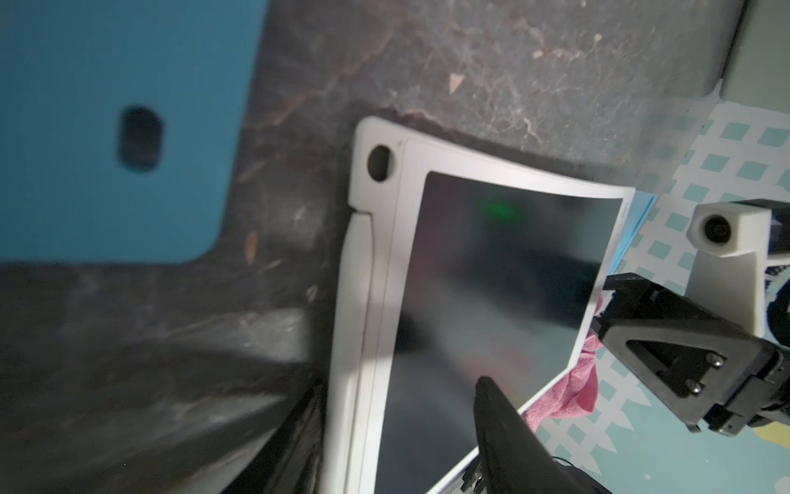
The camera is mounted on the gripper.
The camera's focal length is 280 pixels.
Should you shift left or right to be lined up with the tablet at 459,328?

right

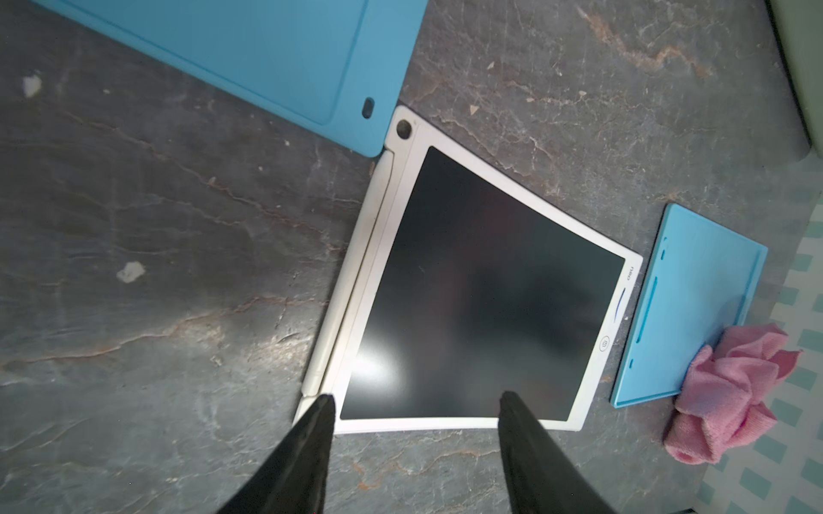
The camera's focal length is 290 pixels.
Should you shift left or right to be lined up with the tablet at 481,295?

right

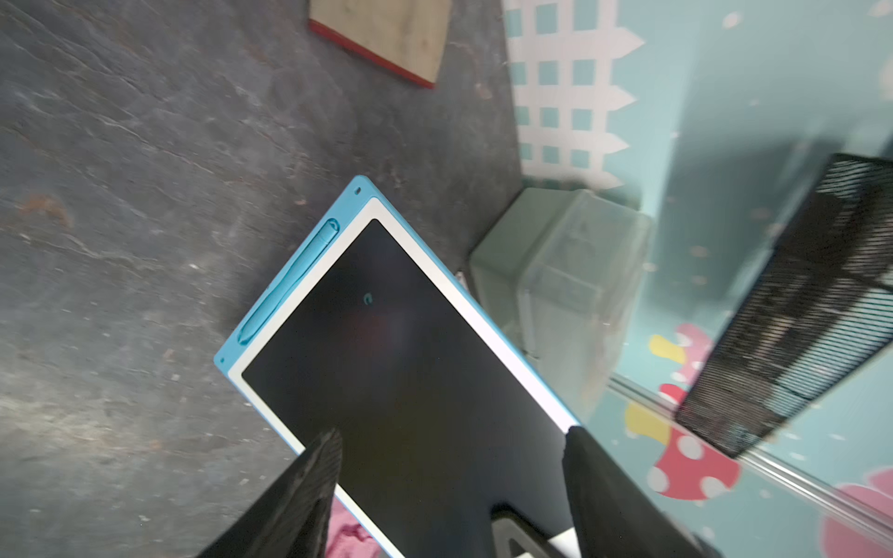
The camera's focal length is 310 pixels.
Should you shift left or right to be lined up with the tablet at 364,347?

left

